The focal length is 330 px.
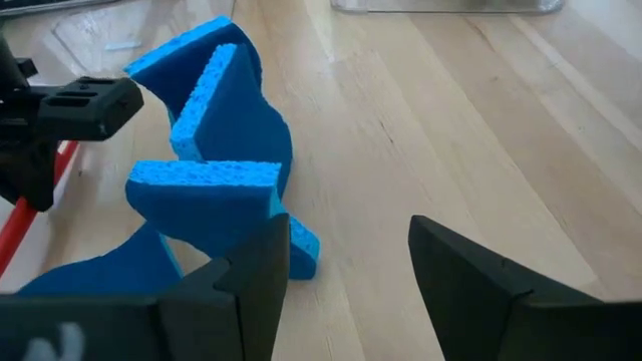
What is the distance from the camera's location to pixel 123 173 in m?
0.268

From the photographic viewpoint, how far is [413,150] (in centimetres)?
24.4

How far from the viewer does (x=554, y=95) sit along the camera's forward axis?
25.3 cm

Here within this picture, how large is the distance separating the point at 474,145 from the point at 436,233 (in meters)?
0.176

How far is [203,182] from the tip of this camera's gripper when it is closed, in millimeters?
62

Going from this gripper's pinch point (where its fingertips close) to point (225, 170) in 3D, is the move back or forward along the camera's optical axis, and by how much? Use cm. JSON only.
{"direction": "forward", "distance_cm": 2.0}

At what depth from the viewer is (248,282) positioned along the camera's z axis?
0.063 metres

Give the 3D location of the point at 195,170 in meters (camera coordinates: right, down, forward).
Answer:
(-0.050, -0.003, 0.130)

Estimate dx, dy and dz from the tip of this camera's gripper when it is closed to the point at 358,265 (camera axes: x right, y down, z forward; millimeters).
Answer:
(14, 36, 96)

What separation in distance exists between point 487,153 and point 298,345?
181mm

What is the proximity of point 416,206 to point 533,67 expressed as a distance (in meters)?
0.168

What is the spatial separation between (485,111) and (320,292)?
18.6 cm

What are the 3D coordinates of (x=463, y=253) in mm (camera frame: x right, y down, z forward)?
(34, 18, 77)

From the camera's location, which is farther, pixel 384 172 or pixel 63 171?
pixel 63 171

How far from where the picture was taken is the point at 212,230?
0.152 meters

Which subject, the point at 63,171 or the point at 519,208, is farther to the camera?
the point at 63,171

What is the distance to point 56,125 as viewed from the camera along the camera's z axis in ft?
0.612

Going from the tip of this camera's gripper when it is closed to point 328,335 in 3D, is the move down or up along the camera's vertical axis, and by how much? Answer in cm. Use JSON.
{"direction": "down", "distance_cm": 7.1}

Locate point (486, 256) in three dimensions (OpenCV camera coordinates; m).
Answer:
(0.039, 0.018, 0.075)

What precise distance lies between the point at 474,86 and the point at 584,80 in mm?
83

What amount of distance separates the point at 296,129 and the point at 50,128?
161 mm

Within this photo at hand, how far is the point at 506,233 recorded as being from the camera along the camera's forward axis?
0.202 metres

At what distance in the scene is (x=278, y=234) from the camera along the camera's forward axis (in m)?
0.088

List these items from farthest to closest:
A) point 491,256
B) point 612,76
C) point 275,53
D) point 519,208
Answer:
1. point 275,53
2. point 612,76
3. point 519,208
4. point 491,256

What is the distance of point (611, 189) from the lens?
0.207m

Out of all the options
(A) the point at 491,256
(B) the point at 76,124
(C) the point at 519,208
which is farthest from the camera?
(C) the point at 519,208

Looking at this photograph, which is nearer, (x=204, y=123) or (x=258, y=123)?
(x=204, y=123)
